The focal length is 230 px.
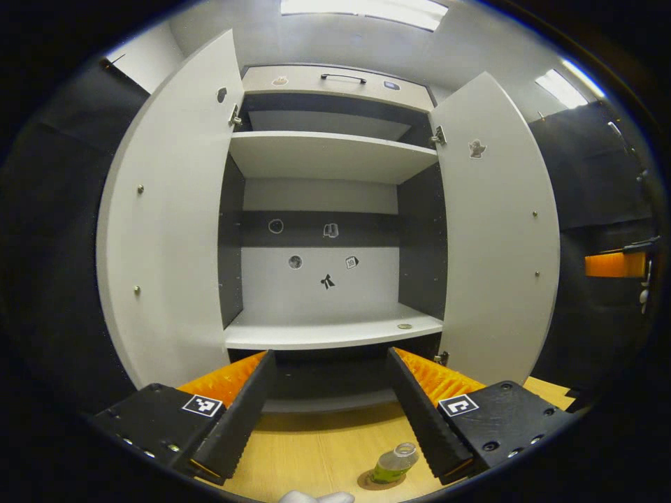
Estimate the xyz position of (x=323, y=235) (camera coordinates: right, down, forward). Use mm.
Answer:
(-35, -54, 648)

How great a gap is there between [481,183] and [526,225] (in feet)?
0.43

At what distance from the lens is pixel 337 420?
447mm

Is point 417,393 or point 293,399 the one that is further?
point 293,399

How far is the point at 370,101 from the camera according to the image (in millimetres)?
424

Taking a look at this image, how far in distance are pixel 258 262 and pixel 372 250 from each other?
339mm

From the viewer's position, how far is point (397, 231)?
70.1 cm

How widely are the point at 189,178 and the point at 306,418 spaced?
66.9 cm

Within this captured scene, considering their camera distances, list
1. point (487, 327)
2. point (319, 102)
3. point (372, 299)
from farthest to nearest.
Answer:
point (372, 299) > point (319, 102) > point (487, 327)

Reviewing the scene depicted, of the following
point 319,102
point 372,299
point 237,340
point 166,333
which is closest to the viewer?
point 166,333

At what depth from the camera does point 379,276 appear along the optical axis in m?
0.69

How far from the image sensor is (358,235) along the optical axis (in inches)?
26.49

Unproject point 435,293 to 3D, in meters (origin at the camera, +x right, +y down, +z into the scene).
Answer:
(0.241, 0.113, 0.499)

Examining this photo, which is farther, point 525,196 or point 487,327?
point 487,327

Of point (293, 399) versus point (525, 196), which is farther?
point (293, 399)

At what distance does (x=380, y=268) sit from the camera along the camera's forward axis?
0.69 m

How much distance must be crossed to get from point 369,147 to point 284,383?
2.199 feet

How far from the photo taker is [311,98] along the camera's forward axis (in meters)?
0.41

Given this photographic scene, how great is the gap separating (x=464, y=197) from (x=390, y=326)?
349 millimetres

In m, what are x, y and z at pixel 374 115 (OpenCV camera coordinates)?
(0.103, -0.409, 0.490)

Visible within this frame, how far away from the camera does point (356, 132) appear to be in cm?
59.5

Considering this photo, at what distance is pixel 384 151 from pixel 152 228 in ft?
1.53

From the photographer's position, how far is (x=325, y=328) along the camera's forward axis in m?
0.47
